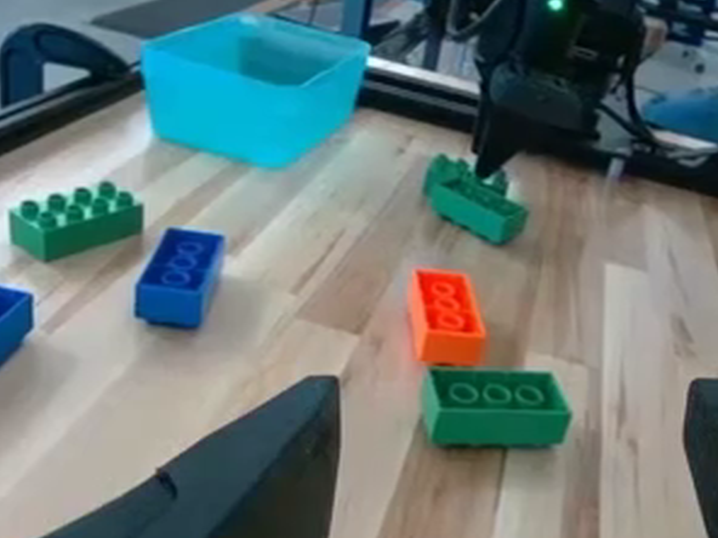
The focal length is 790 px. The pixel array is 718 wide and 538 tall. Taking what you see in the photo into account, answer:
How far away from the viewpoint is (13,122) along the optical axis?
0.574m

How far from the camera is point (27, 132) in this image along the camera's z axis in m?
0.586

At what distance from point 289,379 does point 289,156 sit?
0.263 meters

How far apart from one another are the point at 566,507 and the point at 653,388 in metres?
0.120

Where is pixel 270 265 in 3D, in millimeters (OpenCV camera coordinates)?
(-51, -2, 480)

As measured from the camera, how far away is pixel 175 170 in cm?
57.7

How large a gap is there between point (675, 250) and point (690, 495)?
28.2 cm

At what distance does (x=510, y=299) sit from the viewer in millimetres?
485

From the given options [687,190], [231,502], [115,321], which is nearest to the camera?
[231,502]

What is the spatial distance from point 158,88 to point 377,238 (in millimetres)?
206

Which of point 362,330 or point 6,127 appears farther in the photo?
point 6,127

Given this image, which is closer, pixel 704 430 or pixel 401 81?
pixel 704 430

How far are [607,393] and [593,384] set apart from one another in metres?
0.010

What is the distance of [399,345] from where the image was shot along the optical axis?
42.5cm

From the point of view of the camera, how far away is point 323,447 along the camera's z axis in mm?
94

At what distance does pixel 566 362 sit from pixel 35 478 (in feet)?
0.881

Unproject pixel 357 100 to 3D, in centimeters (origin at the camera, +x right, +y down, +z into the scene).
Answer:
(0.1, -16.3, 77.3)

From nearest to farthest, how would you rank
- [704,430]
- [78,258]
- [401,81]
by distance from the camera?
1. [704,430]
2. [78,258]
3. [401,81]

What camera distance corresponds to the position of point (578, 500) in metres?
0.339

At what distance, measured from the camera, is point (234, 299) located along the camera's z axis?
0.442 metres

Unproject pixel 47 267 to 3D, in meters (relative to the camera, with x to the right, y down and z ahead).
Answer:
(-0.165, 0.000, 0.443)

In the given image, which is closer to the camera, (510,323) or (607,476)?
(607,476)

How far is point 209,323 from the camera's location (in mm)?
418
